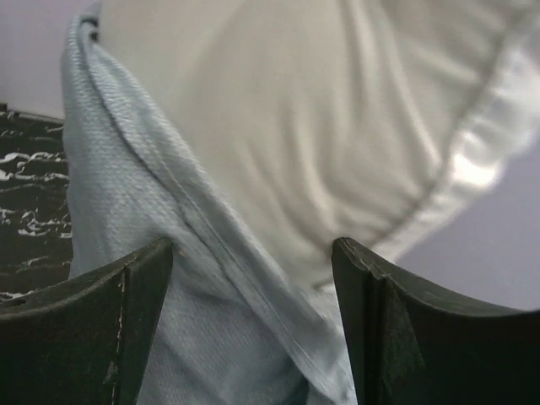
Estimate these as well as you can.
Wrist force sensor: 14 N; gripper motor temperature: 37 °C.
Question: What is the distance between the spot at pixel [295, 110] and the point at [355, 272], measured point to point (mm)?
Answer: 61 millimeters

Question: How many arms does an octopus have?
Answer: Eight arms

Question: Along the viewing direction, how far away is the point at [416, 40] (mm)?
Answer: 101 millimeters

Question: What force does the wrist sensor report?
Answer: 14 N

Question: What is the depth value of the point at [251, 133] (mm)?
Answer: 130 millimeters

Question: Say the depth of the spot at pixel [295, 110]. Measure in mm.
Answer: 122 millimeters

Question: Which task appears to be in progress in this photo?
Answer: The gripper appears to be handling soft fabric items.

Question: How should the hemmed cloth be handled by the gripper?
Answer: It should be grasped firmly by its stitched edge and moved slowly so that it does not slip or snag.

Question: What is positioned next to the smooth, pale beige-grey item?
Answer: A blue-grey cloth with a stitched hem lies against the pale item.

